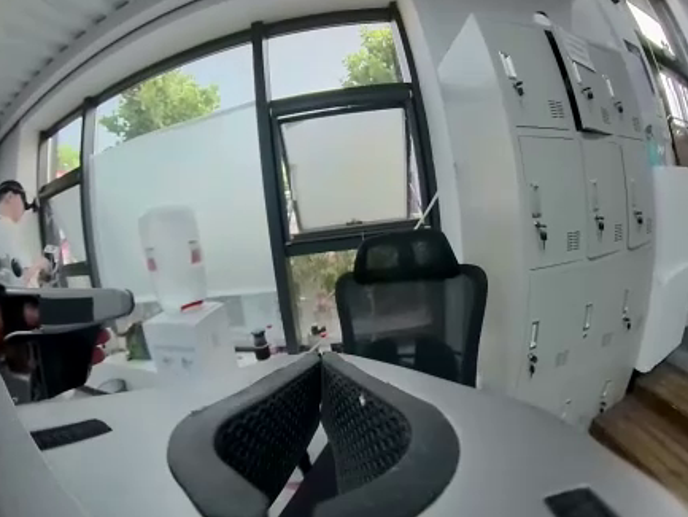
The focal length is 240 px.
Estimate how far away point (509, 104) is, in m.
0.57
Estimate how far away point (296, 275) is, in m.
1.49
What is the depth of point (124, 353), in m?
1.44
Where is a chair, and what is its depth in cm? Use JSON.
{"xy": [410, 298], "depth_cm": 76.7}
